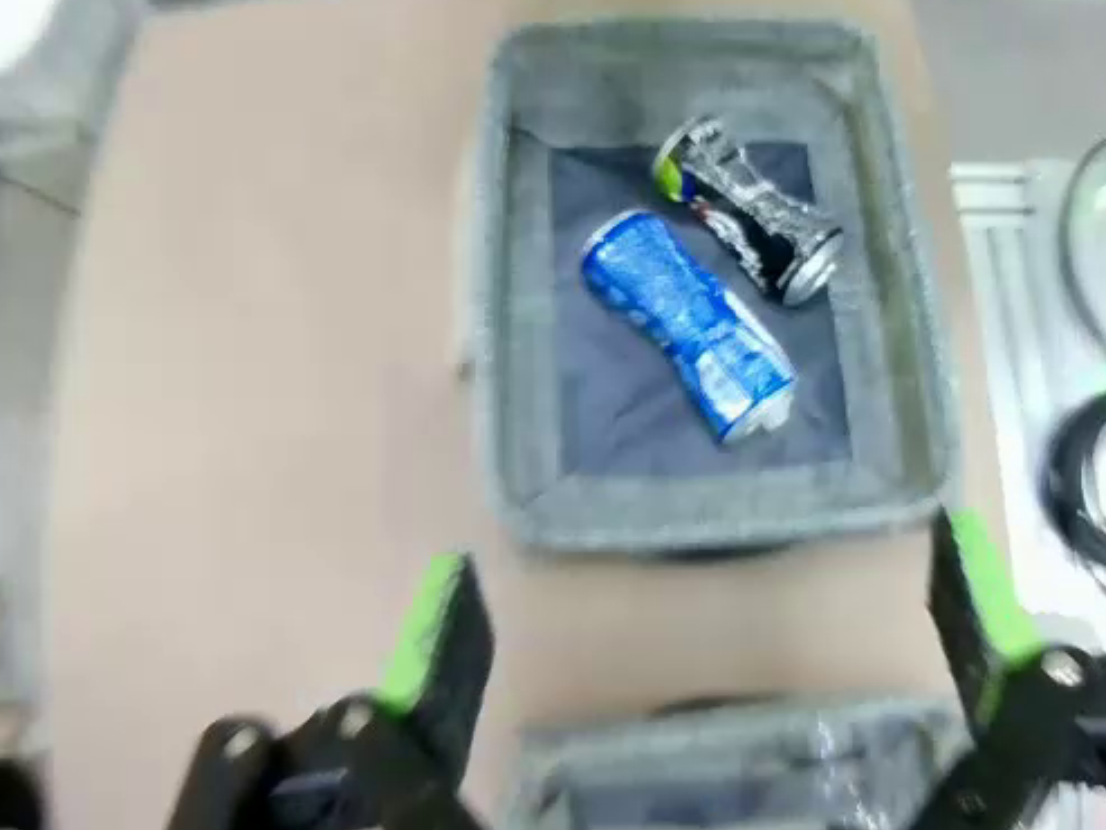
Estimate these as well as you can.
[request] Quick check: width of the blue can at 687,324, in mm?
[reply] 48
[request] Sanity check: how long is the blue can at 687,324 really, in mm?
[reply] 140
